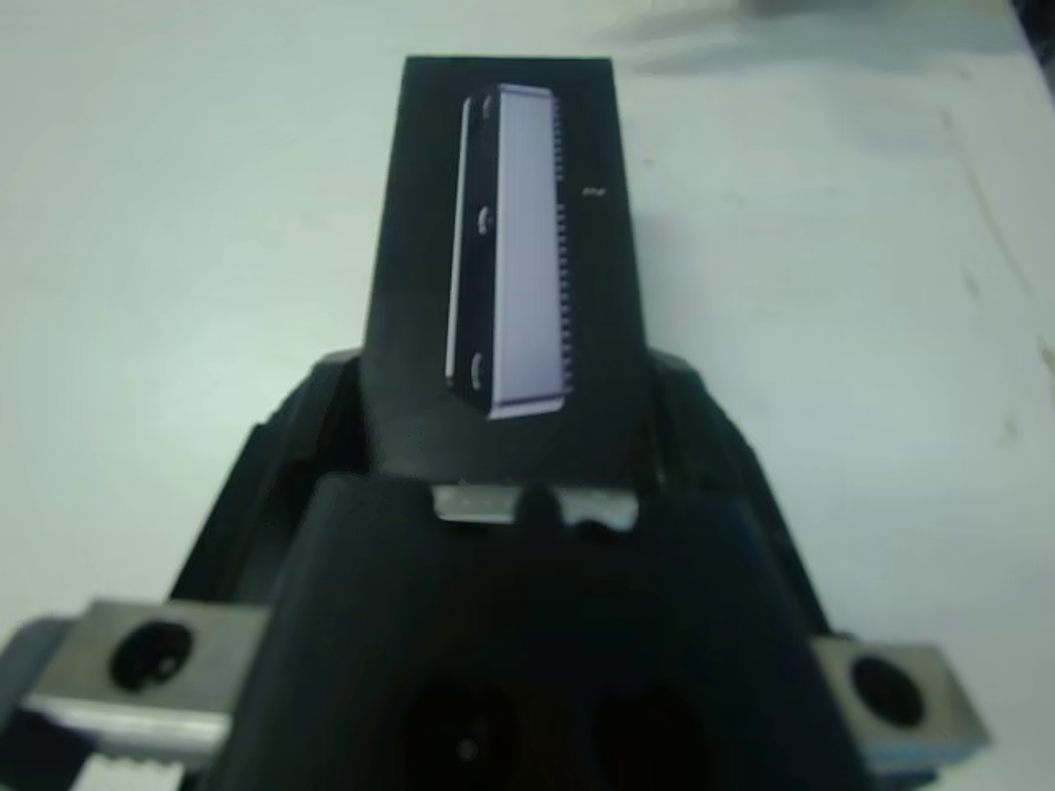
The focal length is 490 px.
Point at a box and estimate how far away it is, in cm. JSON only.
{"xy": [506, 358], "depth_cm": 9.4}
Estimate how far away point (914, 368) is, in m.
0.168
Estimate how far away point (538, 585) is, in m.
0.049
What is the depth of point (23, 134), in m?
0.198
